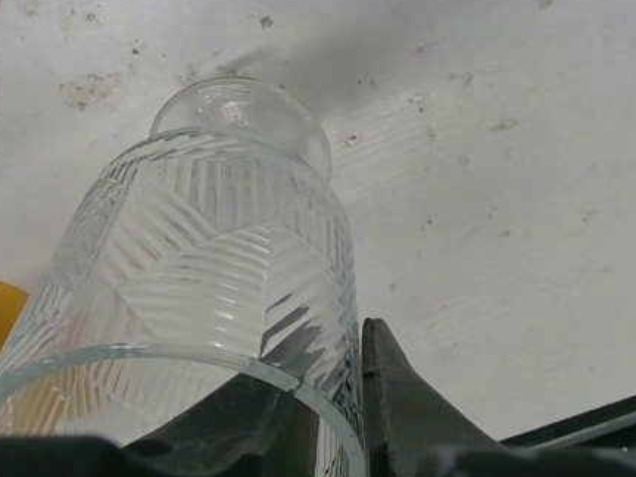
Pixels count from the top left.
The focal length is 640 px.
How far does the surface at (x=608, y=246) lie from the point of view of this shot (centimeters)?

25.7

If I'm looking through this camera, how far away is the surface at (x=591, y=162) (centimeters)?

24.0

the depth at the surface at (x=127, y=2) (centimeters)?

21.4

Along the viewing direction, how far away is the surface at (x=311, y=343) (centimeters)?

10.5

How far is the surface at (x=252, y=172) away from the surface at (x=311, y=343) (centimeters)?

4.2

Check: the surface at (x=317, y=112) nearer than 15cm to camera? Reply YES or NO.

NO

